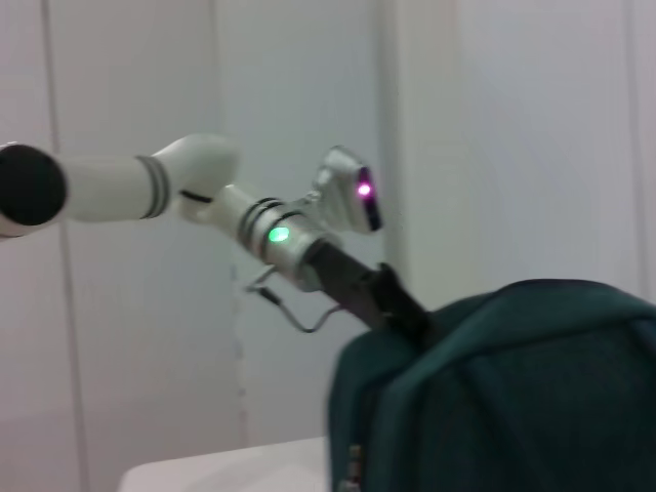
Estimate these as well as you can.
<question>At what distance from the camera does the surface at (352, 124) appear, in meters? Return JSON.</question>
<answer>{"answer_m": 1.461}</answer>
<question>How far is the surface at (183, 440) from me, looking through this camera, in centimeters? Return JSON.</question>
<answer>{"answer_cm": 155.6}</answer>
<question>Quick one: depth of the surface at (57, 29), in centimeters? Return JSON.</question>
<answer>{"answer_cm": 142.8}</answer>
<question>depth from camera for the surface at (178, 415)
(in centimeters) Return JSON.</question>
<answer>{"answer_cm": 154.6}</answer>
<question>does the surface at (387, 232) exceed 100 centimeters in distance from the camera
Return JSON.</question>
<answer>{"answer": true}</answer>
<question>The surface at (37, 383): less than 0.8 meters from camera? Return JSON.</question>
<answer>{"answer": false}</answer>
